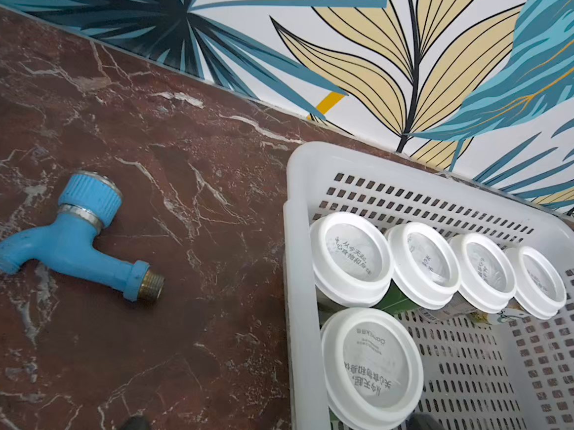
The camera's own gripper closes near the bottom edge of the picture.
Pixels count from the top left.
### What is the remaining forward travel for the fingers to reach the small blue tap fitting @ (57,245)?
13.7 centimetres.

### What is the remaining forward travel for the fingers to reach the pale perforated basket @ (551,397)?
17.1 centimetres.

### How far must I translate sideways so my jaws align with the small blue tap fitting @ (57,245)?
Left 15.0 centimetres.

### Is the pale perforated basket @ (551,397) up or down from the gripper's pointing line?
Down.

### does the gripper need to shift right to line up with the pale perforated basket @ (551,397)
Yes.

